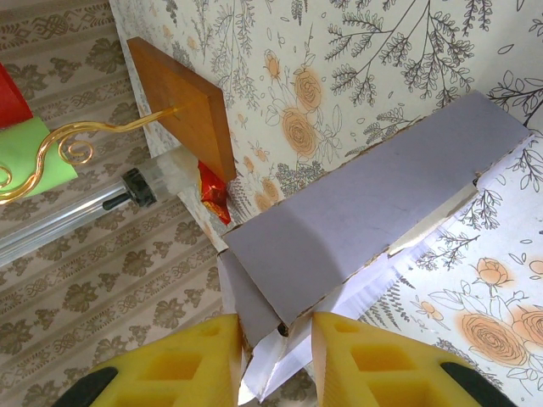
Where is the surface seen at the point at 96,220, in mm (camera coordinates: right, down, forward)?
(-434, 41, 804)

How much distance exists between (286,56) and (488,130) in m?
0.147

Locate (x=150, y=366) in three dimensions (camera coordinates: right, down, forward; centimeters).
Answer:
(-2.5, 3.3, 6.6)

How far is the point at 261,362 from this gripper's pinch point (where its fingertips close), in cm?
1.3

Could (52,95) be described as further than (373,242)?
Yes

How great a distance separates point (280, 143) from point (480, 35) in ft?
0.598

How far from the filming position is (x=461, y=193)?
0.115m

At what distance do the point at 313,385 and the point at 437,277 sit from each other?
594 mm

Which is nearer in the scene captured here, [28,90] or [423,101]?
[423,101]

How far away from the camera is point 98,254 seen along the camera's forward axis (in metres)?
0.766

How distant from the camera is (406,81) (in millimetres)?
168

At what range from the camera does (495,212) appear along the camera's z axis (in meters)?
0.165

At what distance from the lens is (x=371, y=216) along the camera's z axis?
10.1cm

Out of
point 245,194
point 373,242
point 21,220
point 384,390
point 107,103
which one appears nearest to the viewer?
point 384,390

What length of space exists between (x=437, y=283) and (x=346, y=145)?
0.113 meters

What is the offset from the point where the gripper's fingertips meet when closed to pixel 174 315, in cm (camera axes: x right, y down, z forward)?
(-22.2, 21.2, 63.8)

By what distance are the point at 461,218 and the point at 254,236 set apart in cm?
14.1

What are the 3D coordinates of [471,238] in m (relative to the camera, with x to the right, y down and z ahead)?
(0.111, 0.020, 0.184)

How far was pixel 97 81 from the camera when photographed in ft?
1.903

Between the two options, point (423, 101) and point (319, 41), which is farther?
point (319, 41)

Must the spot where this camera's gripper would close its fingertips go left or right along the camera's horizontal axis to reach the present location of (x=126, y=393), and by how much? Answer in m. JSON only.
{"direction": "left", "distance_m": 0.027}

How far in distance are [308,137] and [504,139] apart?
0.485ft

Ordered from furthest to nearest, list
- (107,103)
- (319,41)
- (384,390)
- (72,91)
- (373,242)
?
(107,103) > (72,91) > (319,41) > (373,242) > (384,390)

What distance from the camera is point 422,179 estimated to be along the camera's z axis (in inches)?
4.40

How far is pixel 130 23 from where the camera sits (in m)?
0.450

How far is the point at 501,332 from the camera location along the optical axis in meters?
0.200

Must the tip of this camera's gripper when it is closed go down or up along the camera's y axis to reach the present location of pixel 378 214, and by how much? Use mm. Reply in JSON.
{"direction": "up", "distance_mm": 32}
